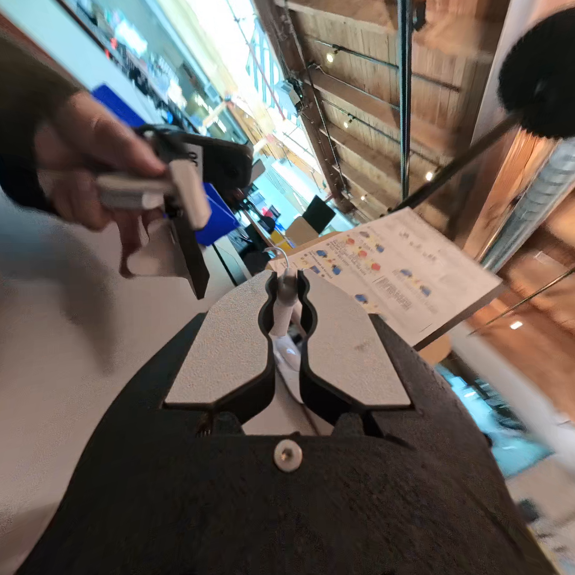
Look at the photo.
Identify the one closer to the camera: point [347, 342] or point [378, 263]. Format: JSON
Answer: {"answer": "point [347, 342]"}
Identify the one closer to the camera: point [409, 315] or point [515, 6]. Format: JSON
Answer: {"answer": "point [409, 315]"}
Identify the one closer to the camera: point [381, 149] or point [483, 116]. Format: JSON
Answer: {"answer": "point [483, 116]"}
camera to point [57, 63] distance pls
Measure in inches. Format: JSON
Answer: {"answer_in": 19.2}
